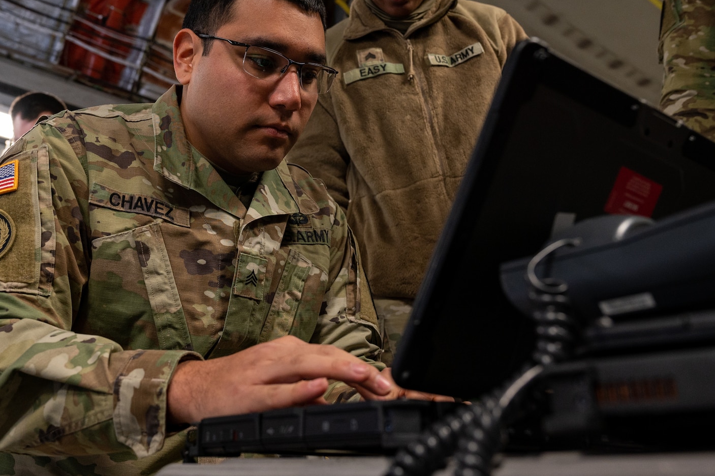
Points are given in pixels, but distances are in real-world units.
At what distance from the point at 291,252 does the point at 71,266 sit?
1.33 feet

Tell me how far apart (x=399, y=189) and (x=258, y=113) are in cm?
66

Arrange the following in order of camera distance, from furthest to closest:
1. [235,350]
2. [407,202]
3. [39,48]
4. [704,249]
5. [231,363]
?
[39,48] → [407,202] → [235,350] → [231,363] → [704,249]

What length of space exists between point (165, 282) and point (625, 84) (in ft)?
13.3

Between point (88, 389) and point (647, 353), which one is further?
point (88, 389)

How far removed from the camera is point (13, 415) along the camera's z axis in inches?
31.8

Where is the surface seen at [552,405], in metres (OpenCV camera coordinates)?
(0.12, 0.10, 0.44)

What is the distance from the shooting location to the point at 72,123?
1.19 m

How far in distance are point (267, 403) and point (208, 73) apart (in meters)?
0.77

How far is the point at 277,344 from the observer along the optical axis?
76cm

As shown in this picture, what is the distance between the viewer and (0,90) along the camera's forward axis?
4838 millimetres

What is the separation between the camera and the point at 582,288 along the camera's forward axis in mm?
457

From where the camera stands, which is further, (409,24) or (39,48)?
(39,48)

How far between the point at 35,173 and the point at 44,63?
4.42 metres

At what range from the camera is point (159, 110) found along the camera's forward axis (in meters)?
1.31

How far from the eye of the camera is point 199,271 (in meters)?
1.16

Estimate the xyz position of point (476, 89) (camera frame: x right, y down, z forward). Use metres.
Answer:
(0.32, -0.40, 1.88)

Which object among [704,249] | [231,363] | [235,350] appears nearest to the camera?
[704,249]

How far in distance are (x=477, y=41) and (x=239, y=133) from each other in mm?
949

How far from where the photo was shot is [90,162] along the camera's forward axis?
1135 mm

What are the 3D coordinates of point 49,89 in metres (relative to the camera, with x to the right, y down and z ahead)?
(-2.23, -1.07, 5.01)

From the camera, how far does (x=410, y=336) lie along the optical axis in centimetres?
58
